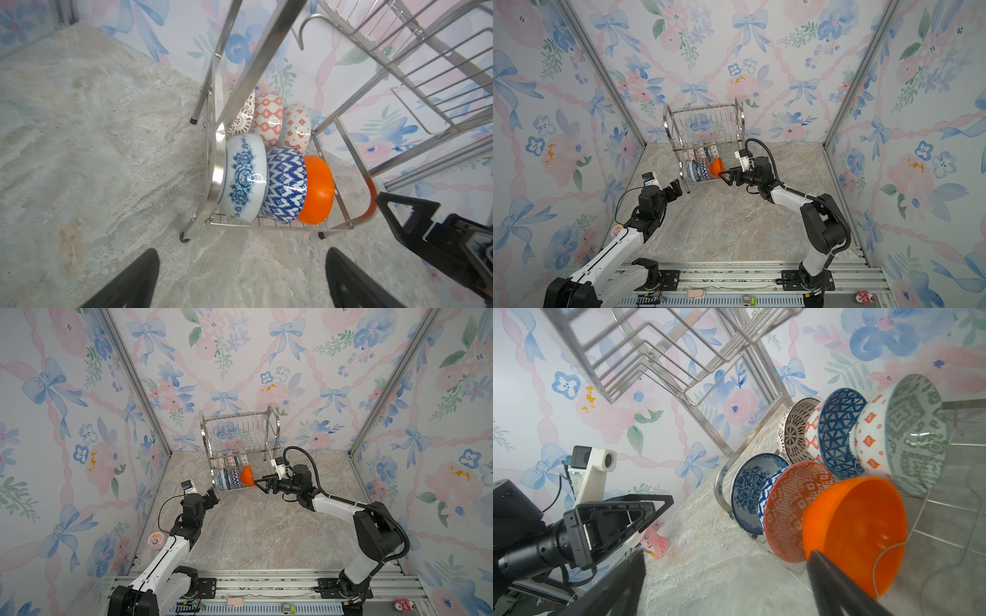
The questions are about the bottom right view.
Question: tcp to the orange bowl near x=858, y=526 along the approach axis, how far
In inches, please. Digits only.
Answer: 2.8

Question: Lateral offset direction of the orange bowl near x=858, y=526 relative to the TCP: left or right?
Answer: right

